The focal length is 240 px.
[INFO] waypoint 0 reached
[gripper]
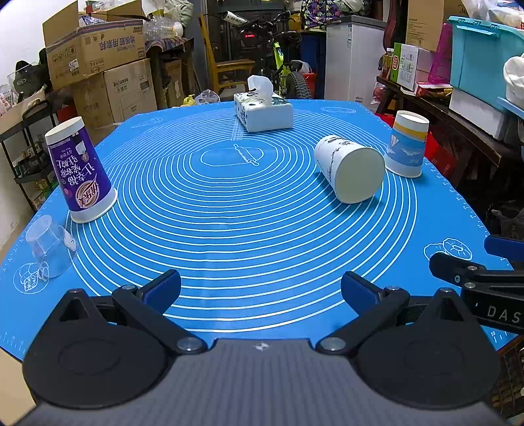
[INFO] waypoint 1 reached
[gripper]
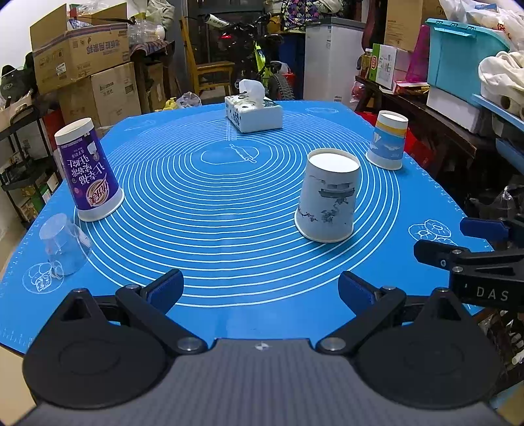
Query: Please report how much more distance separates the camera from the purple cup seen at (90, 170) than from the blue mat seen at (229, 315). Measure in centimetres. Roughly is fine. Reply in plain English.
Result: Relative to the blue mat seen at (229, 315), the purple cup seen at (90, 170) is further back by 6 centimetres.
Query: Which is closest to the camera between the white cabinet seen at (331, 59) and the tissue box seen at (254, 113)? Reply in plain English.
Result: Between the white cabinet seen at (331, 59) and the tissue box seen at (254, 113), the lens is nearest to the tissue box.
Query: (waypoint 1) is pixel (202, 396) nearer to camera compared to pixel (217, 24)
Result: yes
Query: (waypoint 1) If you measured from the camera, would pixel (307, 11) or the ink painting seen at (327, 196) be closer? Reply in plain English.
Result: Comparing pixel (307, 11) with the ink painting seen at (327, 196), the nearer to the camera is the ink painting seen at (327, 196).
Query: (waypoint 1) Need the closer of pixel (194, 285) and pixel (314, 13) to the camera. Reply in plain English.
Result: When pixel (194, 285) and pixel (314, 13) are compared by distance to the camera, the closer is pixel (194, 285).
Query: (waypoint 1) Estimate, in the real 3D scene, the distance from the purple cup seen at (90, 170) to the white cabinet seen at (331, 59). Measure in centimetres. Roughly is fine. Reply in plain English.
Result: The straight-line distance between the purple cup seen at (90, 170) and the white cabinet seen at (331, 59) is 150 centimetres.
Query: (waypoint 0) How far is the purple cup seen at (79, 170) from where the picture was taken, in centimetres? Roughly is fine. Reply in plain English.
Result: The estimated depth of the purple cup seen at (79, 170) from the camera is 23 centimetres.
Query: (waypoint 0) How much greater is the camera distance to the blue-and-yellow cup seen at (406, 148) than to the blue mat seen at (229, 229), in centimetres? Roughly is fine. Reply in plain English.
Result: The difference in camera distance, the blue-and-yellow cup seen at (406, 148) minus the blue mat seen at (229, 229), is 5 centimetres.
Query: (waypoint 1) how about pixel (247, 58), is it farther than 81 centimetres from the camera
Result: yes
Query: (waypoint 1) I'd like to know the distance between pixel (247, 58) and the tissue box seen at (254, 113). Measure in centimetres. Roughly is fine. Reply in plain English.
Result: The Euclidean distance from pixel (247, 58) to the tissue box seen at (254, 113) measures 130 centimetres.
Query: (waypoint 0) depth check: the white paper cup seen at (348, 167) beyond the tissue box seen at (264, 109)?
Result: no
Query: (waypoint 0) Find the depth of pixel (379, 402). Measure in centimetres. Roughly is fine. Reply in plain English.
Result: Along the camera's viewing axis, pixel (379, 402) is 4 centimetres out.
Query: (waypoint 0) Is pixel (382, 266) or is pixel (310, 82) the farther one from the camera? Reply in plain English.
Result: Checking pixel (382, 266) against pixel (310, 82), the farther from the camera turns out to be pixel (310, 82).
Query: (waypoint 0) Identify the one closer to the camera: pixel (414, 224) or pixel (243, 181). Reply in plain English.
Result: Comparing pixel (414, 224) with pixel (243, 181), the nearer to the camera is pixel (414, 224).
